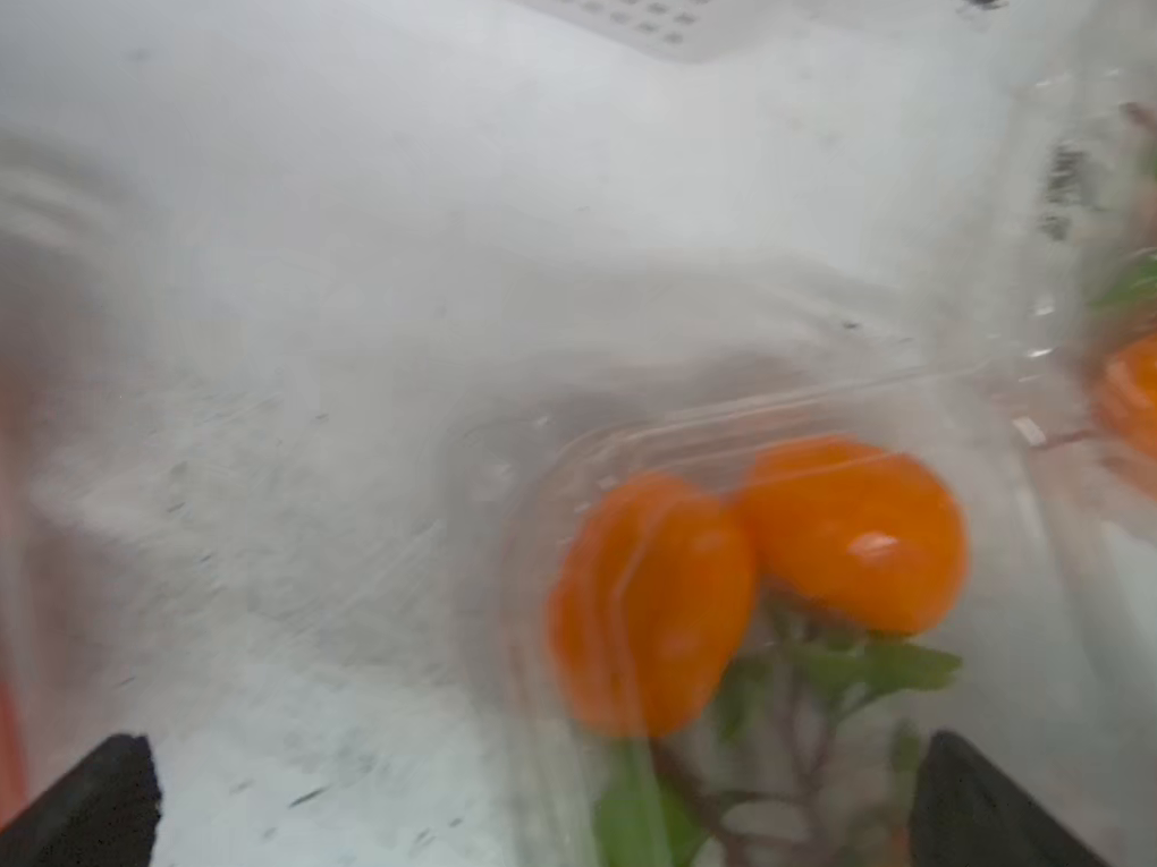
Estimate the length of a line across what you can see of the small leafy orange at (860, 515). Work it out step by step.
True span ≈ 4.2 cm
Opposite edges: (820, 607), (888, 452)
Span in pixels = √((888 − 820)² + (607 − 452)²) = 169 px
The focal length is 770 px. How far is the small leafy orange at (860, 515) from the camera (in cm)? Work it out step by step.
Distance from the camera = focal length × true span ÷ span in pixels = 770 × 4.2 ÷ 169 = 19.1 cm
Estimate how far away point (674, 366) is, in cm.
26.2
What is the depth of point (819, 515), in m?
0.199
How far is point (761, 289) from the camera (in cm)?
27.8
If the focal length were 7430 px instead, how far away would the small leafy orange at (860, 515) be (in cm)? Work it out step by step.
Distance from the camera = focal length × true span ÷ span in pixels = 7430 × 4.2 ÷ 169 = 184.7 cm
